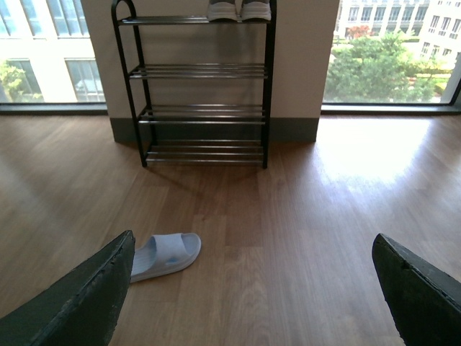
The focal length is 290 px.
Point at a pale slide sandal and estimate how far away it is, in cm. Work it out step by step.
Position in the image: (167, 254)
Opposite edges: (159, 235), (168, 273)
Apparent span = √((168 - 159)² + (273 - 235)²) = 39 px
Actual span ≈ 10.2 cm
Depth = focal length · actual span / apparent span = 290 · 10.2 / 39 = 75.8 cm
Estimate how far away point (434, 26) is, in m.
1.408
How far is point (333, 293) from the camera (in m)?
0.655
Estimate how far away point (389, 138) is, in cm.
131.5
